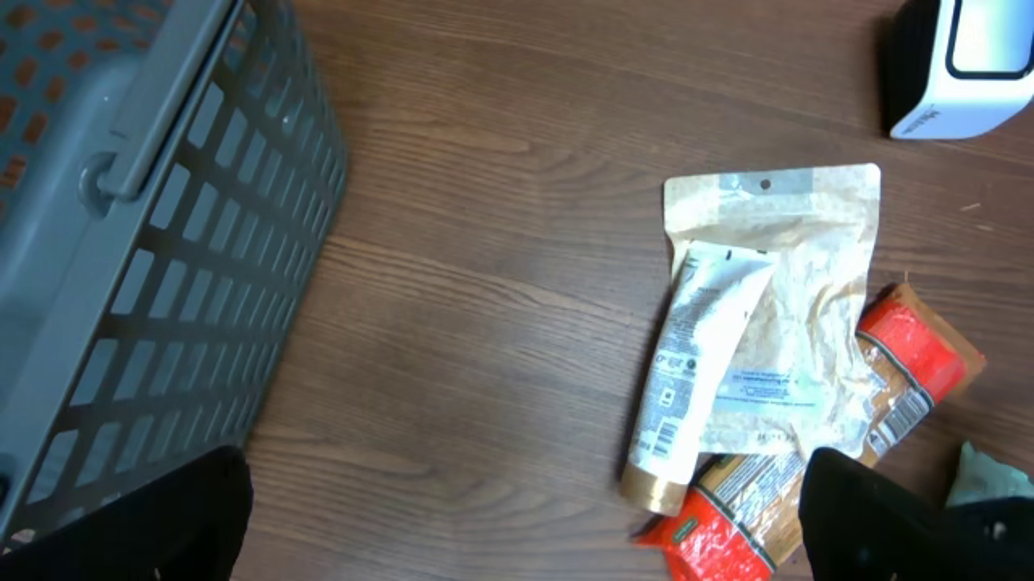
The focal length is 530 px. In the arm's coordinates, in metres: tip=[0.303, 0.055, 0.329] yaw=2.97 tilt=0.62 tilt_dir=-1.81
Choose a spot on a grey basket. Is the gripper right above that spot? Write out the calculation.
Grey basket: at (173, 144)
Where the gripper would land: (498, 398)
Offset right in the image ≈ -0.119 m
Offset up in the image ≈ 0.098 m
Image right, in the arm's axes = (cos(yaw), sin(yaw)) = (cos(2.97), sin(2.97)) = (-0.985, 0.171)
Image up, in the arm's axes = (-sin(yaw), cos(yaw)) = (-0.171, -0.985)
Move = offset right × image right + offset up × image up = -0.119 × (-0.985, 0.171) + 0.098 × (-0.171, -0.985) = (0.100, -0.117) m
Target = tip + move = (0.303, 0.055) + (0.100, -0.117) = (0.403, -0.062) m
Distance to move = √(0.100² + (-0.117)²) = 0.154 m
Lined up (within 0.02 m)? 0.154 ≥ 0.02, so no
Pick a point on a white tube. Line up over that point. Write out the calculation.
White tube: at (727, 271)
Where the gripper would land: (498, 398)
Offset right in the image ≈ 0.177 m
Offset up in the image ≈ 0.100 m
Image right, in the arm's axes = (cos(yaw), sin(yaw)) = (cos(2.97), sin(2.97)) = (-0.985, 0.171)
Image up, in the arm's axes = (-sin(yaw), cos(yaw)) = (-0.171, -0.985)
Move = offset right × image right + offset up × image up = 0.177 × (-0.985, 0.171) + 0.100 × (-0.171, -0.985) = (-0.191, -0.068) m
Target = tip + move = (0.303, 0.055) + (-0.191, -0.068) = (0.112, -0.013) m
Distance to move = √((-0.191)² + (-0.068)²) = 0.203 m
Lined up before the move (within 0.02 m)? 0.203 ≥ 0.02, so no
